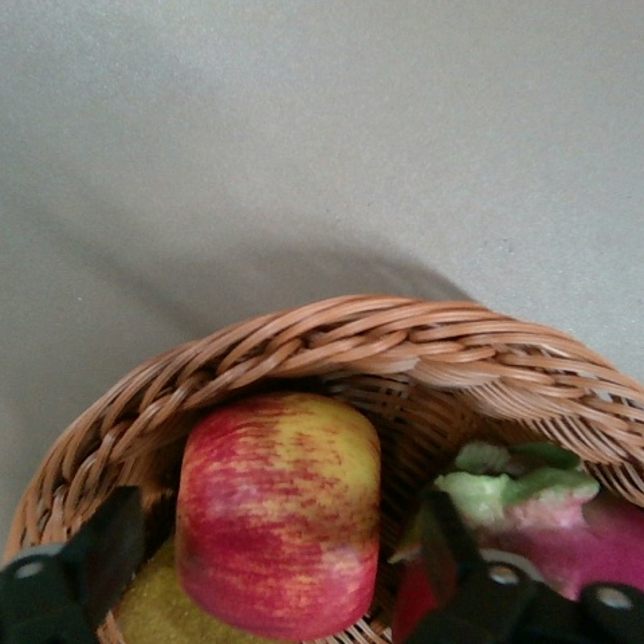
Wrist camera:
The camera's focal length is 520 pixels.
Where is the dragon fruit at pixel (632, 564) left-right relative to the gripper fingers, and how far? 95mm right
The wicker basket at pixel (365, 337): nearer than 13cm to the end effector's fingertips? Yes
